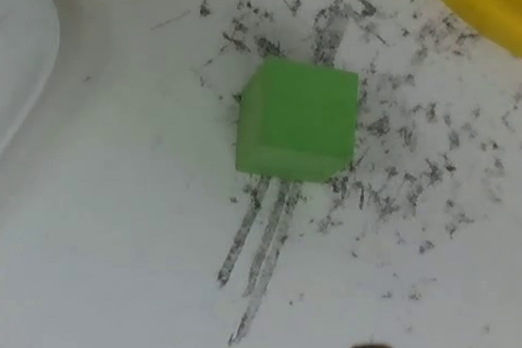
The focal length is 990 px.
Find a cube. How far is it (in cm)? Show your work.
Location: (299, 96)
Edge pixels: (291, 179), (304, 64)
Span in pixels = √((304 − 291)² + (179 − 64)²) = 116 px
Actual span ≈ 4.3 cm
Depth = focal length × actual span / span in pixels = 990 × 4.3 / 116 = 36.7 cm
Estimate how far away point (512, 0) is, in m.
0.40
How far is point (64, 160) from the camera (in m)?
0.37
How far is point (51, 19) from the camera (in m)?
0.35
